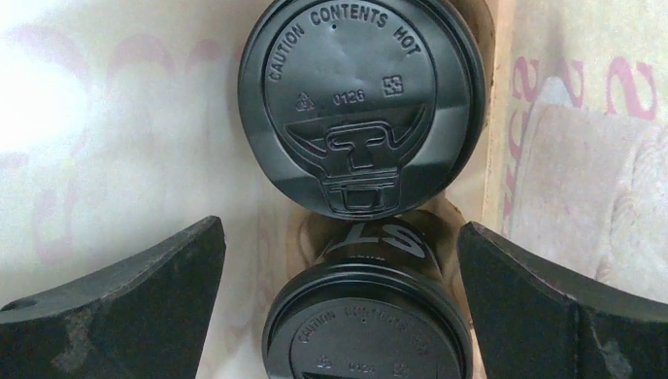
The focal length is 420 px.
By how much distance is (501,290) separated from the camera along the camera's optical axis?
0.106 m

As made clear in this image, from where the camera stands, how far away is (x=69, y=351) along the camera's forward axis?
0.068 meters

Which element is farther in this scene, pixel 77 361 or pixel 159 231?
pixel 159 231

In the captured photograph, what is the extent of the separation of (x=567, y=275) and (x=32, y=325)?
98 millimetres

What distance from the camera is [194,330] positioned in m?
0.123

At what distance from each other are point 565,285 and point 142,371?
0.091 m

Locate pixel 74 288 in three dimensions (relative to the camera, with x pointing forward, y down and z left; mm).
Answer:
(86, 20, 52)

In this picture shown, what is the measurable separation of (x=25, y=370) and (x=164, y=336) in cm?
4.4

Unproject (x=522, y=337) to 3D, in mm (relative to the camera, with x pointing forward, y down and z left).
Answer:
(94, 34, -43)

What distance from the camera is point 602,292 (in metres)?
0.081

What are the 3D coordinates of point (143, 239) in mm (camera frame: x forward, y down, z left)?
(125, 15, 56)

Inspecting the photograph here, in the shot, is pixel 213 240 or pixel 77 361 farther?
pixel 213 240

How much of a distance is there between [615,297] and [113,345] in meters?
0.094

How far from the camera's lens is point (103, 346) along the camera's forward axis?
7.8 centimetres

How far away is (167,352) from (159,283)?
1.9 centimetres

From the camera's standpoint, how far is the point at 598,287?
0.084 m

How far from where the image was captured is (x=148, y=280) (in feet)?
0.308

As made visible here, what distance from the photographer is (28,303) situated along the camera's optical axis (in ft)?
0.249

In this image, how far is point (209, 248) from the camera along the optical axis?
0.441ft
